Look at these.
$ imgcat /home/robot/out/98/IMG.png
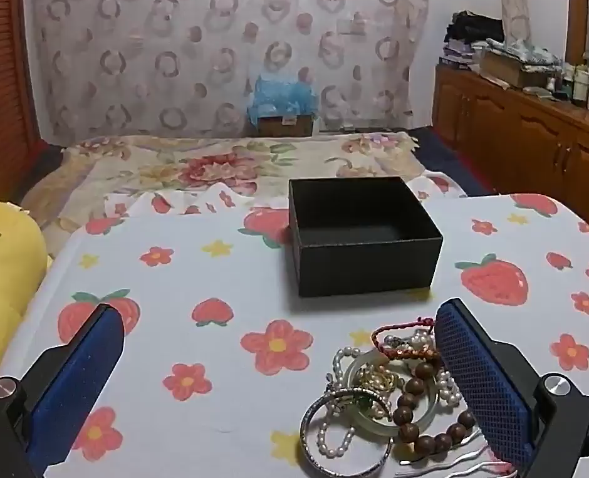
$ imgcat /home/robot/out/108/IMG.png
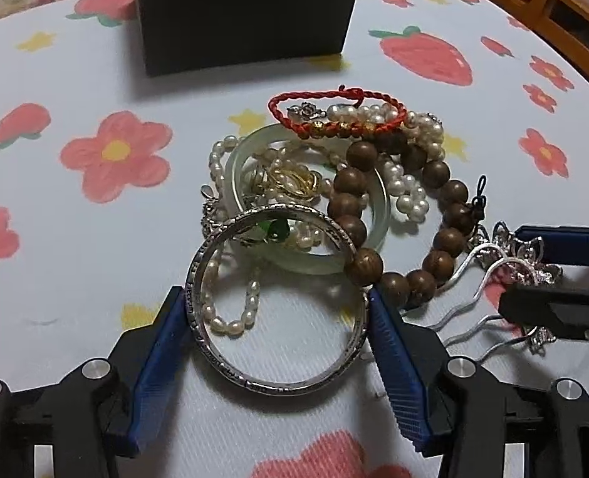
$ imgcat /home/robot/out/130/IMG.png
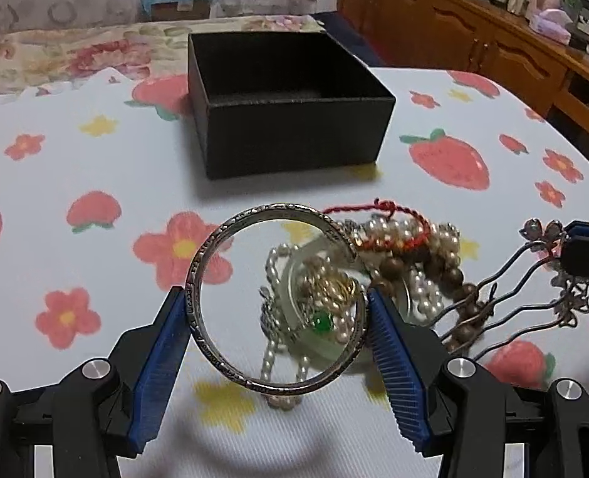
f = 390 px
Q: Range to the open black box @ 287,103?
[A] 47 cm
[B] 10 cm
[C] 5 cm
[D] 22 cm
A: [D]
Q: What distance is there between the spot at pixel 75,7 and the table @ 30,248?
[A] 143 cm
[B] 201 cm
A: [B]
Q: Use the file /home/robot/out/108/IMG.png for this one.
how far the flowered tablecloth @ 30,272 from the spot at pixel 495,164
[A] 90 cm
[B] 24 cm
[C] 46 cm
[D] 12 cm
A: [B]
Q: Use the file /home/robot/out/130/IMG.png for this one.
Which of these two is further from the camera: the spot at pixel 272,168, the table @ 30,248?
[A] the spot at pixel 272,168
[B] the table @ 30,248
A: [A]
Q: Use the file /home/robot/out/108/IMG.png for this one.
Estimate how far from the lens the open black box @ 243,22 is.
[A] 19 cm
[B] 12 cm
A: [A]
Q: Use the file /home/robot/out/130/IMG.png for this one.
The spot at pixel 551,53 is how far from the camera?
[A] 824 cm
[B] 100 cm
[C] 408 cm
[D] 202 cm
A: [B]
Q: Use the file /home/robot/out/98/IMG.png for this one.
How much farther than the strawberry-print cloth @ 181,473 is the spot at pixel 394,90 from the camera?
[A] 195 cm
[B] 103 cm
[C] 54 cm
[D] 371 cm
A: [A]
